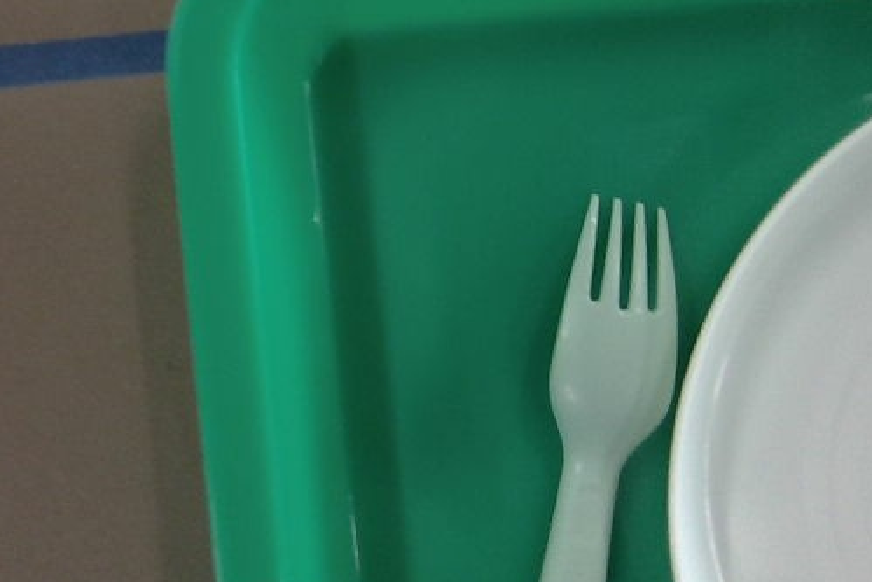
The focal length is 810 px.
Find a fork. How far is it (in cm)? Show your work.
Location: (612, 352)
Edges: (552, 397), (667, 407)
Span in the image = √((667 − 552)² + (407 − 397)²) = 115 px
Real span ≈ 2.5 cm
Distance from the camera = focal length × real span / span in the image = 810 × 2.5 / 115 = 17.6 cm
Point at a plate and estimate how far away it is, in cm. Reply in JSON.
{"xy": [818, 457], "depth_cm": 17.7}
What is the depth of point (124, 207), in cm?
19.0
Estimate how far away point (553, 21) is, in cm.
18.5
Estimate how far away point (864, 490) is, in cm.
17.7
